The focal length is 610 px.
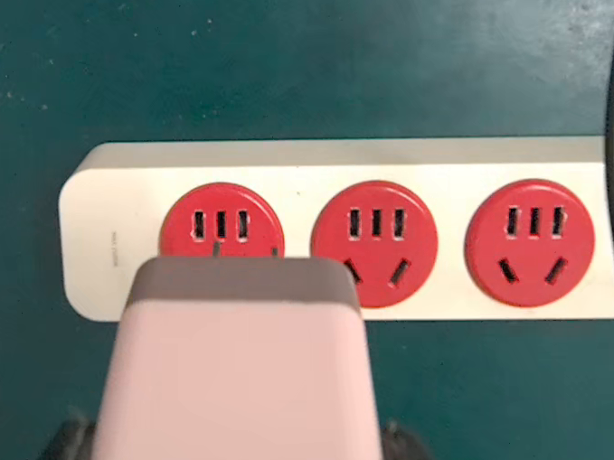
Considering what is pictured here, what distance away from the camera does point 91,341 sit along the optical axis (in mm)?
220

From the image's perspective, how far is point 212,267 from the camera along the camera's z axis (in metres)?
0.11

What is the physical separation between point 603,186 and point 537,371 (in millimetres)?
77

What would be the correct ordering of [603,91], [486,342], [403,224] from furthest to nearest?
[486,342]
[603,91]
[403,224]

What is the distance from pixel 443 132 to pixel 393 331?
0.225 feet

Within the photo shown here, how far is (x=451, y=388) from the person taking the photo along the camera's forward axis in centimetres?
23.7

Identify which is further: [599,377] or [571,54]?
[599,377]

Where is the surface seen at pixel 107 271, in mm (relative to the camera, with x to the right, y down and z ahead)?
(-61, 11, 182)

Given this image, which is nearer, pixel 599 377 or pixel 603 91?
pixel 603 91

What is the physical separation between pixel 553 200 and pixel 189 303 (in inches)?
4.80

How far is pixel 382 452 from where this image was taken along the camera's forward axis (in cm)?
9.3

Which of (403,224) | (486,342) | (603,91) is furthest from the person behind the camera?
(486,342)

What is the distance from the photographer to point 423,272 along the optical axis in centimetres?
18.7

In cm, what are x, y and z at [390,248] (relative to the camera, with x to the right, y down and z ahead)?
(2.3, 0.3, 18.4)

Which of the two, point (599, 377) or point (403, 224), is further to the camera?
point (599, 377)

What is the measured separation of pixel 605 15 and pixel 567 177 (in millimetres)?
54

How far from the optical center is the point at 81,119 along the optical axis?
19.3 cm

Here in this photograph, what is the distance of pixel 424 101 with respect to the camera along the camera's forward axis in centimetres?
20.0

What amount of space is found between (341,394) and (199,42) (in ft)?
0.42

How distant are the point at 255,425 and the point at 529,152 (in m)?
0.14

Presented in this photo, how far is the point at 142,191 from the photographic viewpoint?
0.18 meters

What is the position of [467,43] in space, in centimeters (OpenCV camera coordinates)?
(5.1, -5.7, 19.5)

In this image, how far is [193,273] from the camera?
0.350ft
